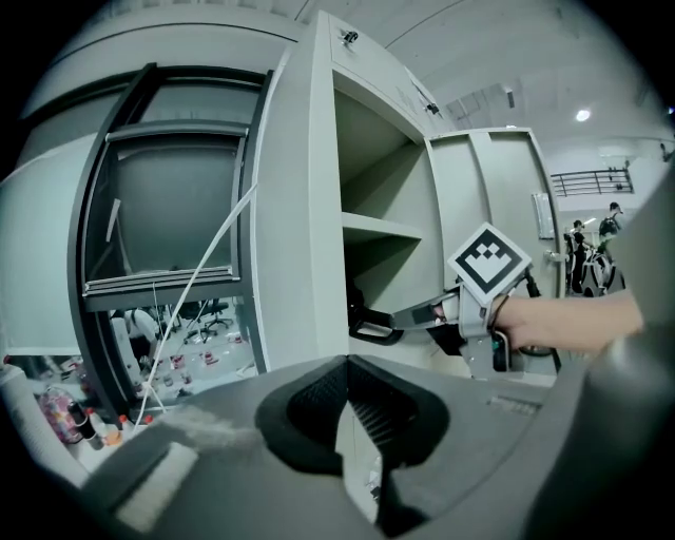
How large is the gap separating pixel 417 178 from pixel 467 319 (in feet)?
1.05

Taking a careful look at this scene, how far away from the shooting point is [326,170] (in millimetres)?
122

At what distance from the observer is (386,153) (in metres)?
0.35

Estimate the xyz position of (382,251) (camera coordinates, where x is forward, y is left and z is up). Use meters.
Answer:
(0.421, -0.114, 0.055)

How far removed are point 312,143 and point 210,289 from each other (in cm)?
69.2

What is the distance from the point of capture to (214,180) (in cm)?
59.4

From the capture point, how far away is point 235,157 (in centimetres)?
62.7

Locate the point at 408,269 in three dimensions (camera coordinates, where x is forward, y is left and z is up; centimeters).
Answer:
(36.0, -16.2, 0.5)

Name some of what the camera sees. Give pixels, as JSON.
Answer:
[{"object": "thin white cord", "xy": [193, 276]}]

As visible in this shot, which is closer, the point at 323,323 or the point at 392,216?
the point at 323,323

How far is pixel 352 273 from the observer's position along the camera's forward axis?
1.738ft

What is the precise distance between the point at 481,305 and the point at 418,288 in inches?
8.84

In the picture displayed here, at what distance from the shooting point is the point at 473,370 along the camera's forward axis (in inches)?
5.02

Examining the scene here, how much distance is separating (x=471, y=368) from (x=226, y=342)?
134.5cm

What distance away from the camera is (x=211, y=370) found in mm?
841

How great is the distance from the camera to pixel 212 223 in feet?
2.00

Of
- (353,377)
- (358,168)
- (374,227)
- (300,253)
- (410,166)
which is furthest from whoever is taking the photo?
(358,168)
